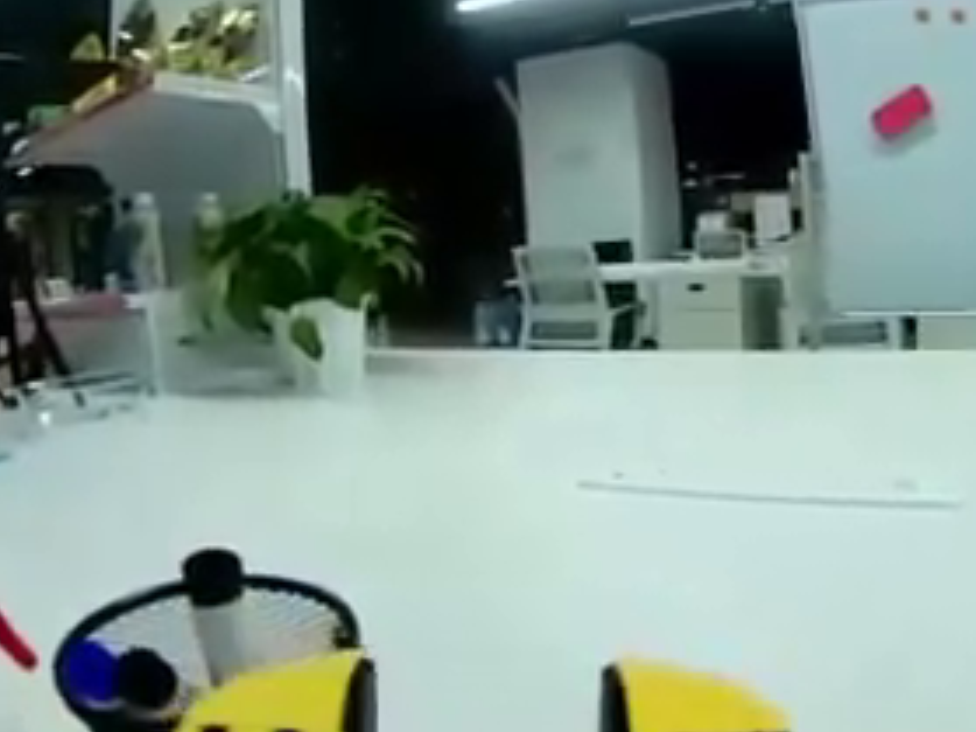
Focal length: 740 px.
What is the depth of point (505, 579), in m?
0.423
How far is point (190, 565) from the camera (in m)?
0.145
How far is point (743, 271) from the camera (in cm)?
315.7
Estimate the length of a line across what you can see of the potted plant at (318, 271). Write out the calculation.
Physical size ≈ 27.4 cm
Endpoints: (263, 330), (386, 201)
Size in the image = √((386 − 263)² + (330 − 201)²) = 178 px
